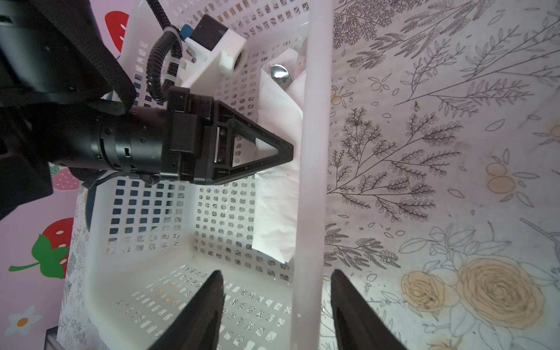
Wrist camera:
Does the spot at pixel (163, 324) appear deeper in the image than the spot at pixel (444, 198)? Answer: Yep.
How distant is the spot at pixel (430, 102) from the spot at pixel (188, 130)? Answer: 19.3 cm.
From where this photo was taken, how far away is the spot at pixel (430, 102)? Answer: 16.1 cm.
Estimate the distance between the camera and the spot at pixel (188, 130). Answer: 14.4 cm.
